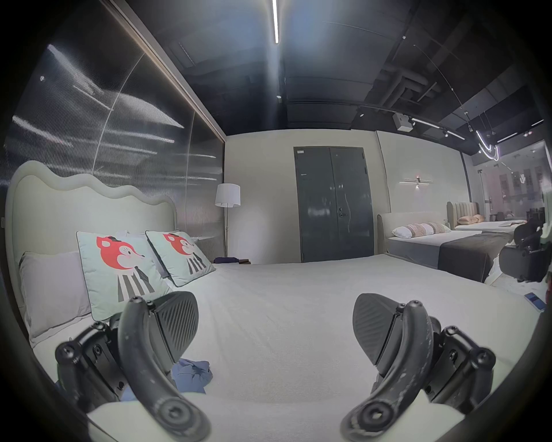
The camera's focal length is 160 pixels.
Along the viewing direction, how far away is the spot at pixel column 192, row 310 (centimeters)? 9.0 cm.
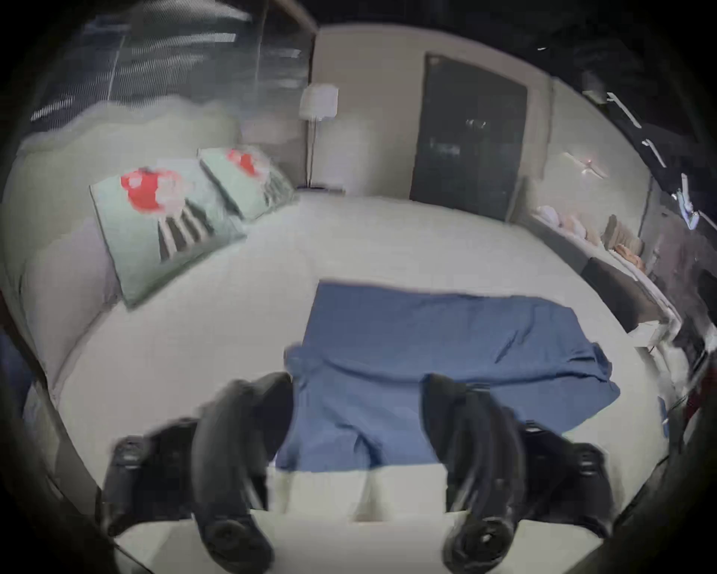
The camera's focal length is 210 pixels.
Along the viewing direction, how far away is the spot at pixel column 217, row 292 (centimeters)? 36.5 cm.
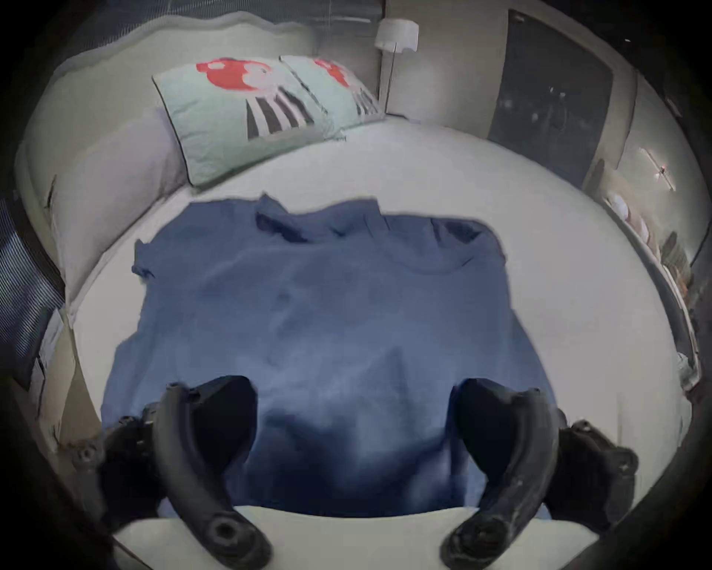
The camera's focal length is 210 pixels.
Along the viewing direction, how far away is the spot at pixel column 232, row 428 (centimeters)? 6.3 cm.
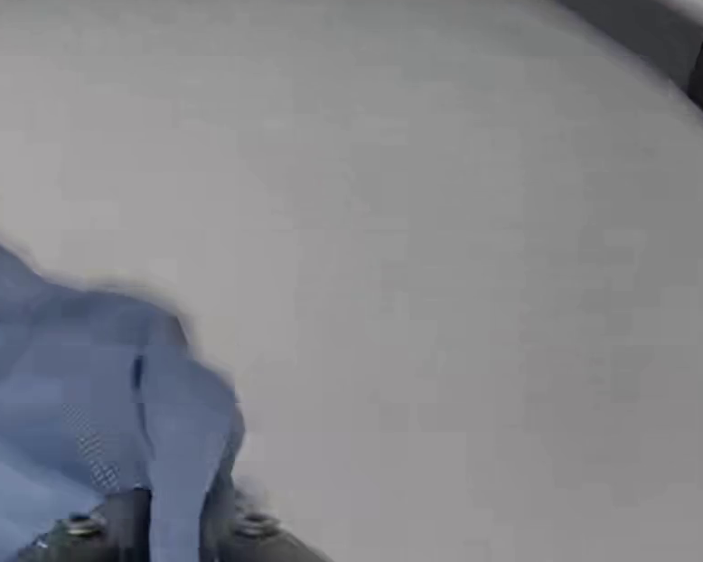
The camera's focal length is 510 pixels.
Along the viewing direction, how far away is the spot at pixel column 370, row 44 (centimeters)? 50.9 cm.
